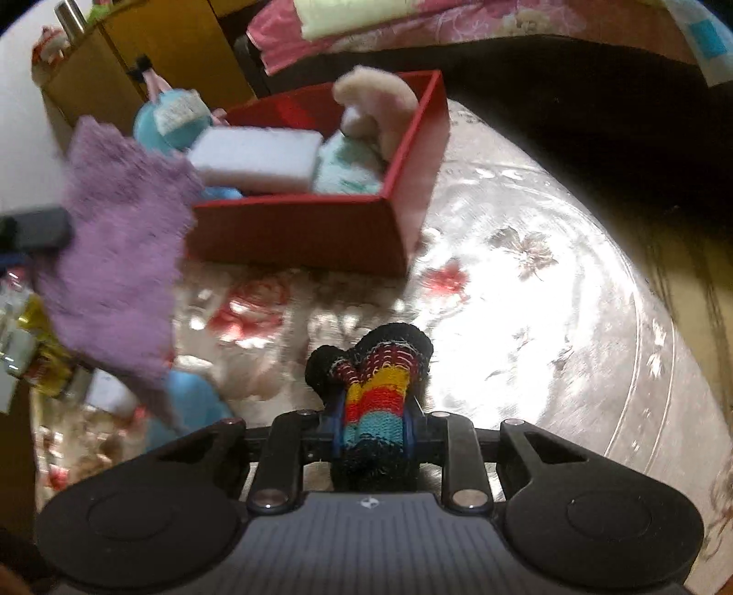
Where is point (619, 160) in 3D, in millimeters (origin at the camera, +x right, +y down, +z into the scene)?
(443, -280, 437)

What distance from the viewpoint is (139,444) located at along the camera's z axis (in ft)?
0.686

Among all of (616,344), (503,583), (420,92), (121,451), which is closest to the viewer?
(503,583)

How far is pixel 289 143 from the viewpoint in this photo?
0.223 m

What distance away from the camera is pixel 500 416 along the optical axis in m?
0.166

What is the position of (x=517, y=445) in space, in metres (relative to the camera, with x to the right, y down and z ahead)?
(0.037, 0.032, 0.076)

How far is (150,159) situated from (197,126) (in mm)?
173

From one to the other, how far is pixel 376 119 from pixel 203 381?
0.225m

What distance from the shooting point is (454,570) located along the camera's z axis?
0.039 metres

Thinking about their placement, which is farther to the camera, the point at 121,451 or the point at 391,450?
the point at 121,451

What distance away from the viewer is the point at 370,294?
22.4 cm

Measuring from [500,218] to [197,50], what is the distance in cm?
94.4

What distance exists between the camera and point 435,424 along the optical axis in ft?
0.323

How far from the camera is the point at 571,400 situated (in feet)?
0.522

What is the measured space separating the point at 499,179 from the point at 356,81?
0.445 ft

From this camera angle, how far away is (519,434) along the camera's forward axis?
8.3cm

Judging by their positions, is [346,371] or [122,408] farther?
[122,408]

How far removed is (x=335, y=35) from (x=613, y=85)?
410mm

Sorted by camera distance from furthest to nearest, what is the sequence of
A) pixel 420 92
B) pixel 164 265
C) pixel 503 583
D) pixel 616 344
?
1. pixel 420 92
2. pixel 616 344
3. pixel 164 265
4. pixel 503 583

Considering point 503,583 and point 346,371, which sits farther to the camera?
point 346,371

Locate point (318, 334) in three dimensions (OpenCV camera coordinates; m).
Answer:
(-0.033, 0.011, 0.219)

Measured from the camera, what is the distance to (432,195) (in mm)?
254

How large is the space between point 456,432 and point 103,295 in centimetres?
13.2
